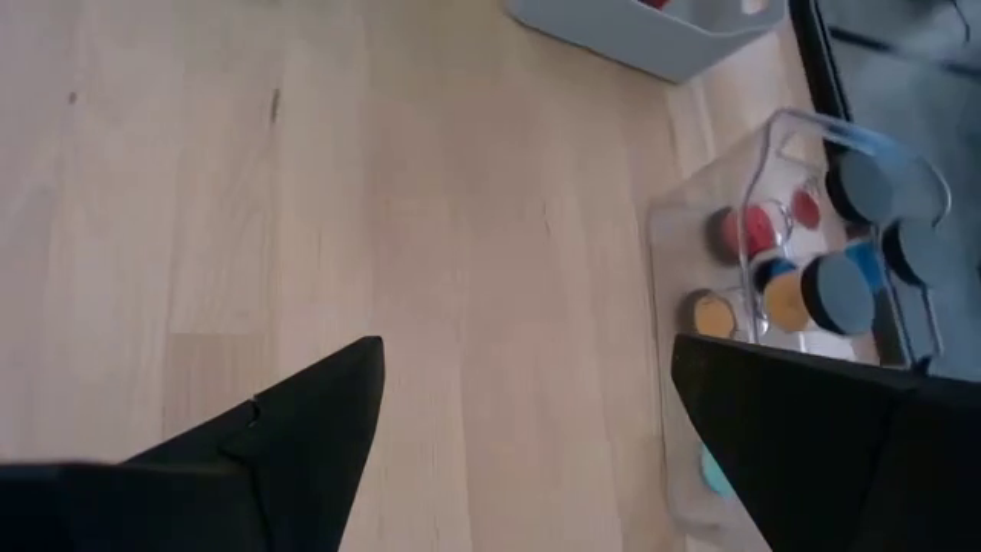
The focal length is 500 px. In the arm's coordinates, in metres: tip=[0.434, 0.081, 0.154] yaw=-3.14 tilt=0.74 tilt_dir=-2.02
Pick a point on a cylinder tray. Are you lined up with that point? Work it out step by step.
Cylinder tray: pixel (797, 244)
Spot straight below the gripper: (390, 394)
Offset right in the picture ~ 0.264 m
Offset up in the picture ~ 0.105 m
Picture right, in the arm's axes = (cos(yaw), sin(yaw)) = (cos(-3.14), sin(-3.14)) = (-1.000, -0.002)
Picture up, in the arm's axes = (-sin(yaw), cos(yaw)) = (0.002, -1.000)
Move = offset right * picture right + offset up * picture up = 0.264 * (-1.000, -0.002) + 0.105 * (0.002, -1.000) = (-0.264, -0.106) m
New position = tip + move = (0.434, 0.081) + (-0.264, -0.106) = (0.170, -0.025) m
Length of the move = sqrt((-0.264)**2 + (-0.106)**2) = 0.284 m
Lined up (within 0.02 m)? 0.284 >= 0.02, so no
